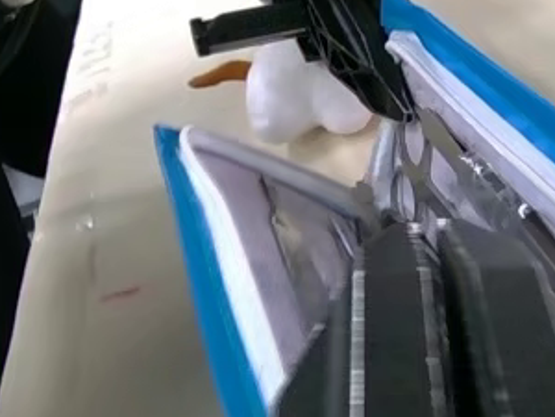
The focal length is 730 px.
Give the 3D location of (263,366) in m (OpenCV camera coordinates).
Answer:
(-0.003, 0.033, 0.154)

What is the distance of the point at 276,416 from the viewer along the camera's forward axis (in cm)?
6.4

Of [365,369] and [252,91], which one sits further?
[252,91]

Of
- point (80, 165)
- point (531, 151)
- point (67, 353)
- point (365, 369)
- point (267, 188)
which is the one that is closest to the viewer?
point (365, 369)

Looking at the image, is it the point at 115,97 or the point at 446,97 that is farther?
the point at 115,97

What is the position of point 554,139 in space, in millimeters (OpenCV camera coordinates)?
(59, -15, 150)

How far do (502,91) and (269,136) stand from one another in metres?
0.166

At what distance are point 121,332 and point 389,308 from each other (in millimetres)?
243

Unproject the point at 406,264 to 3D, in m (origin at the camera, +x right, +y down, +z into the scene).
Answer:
(0.013, 0.006, 0.075)

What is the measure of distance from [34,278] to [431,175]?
21.1 centimetres

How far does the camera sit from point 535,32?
34.5 centimetres

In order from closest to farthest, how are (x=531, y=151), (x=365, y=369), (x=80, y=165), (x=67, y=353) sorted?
(x=365, y=369) < (x=531, y=151) < (x=67, y=353) < (x=80, y=165)

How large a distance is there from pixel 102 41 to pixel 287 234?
417 mm

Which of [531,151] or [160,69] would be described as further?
[160,69]

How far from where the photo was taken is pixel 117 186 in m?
0.389

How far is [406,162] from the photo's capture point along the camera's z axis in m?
0.229

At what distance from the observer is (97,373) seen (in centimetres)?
28.4

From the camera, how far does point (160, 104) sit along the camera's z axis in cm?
45.2

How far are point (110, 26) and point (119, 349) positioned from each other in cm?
38.4

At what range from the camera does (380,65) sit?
0.238 m

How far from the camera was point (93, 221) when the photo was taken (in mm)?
369

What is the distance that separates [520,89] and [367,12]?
104 mm

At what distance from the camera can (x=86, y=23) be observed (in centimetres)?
64.3
